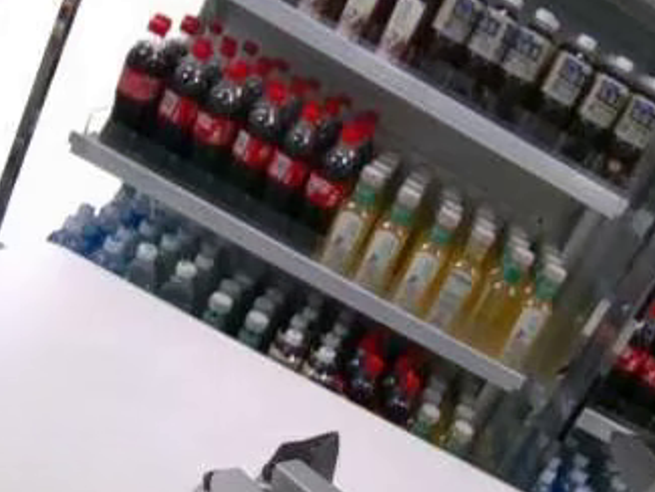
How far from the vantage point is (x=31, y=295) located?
1.938ft

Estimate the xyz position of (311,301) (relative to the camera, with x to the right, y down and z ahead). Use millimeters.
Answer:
(-28, 114, 1386)

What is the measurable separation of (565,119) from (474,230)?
0.247 m

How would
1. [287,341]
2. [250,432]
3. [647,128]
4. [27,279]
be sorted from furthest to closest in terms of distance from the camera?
[287,341]
[647,128]
[27,279]
[250,432]

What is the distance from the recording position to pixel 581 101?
1.098 meters

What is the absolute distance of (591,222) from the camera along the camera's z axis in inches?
57.00

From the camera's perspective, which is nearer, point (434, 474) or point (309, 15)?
point (434, 474)

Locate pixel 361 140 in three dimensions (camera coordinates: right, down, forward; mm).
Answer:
(65, -187, 1203)

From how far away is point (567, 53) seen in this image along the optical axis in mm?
1077

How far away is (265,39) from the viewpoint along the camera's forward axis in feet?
4.809

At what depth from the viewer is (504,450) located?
3.610ft

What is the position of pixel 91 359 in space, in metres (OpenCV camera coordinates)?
(-0.179, 0.089, 0.546)

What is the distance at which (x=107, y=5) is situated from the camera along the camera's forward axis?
173.3 centimetres

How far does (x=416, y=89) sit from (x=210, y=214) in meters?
0.409

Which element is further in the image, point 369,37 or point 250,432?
point 369,37

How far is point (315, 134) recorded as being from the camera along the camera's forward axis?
1.169m

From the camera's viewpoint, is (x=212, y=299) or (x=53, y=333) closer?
(x=53, y=333)

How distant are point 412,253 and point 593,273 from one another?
0.314 metres

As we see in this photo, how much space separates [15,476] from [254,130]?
827mm

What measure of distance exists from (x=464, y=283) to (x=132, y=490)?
800 mm

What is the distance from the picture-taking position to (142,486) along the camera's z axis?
0.446 m

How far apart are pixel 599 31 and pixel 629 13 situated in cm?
7.7

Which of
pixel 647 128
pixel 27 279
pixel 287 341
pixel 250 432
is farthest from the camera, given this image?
pixel 287 341
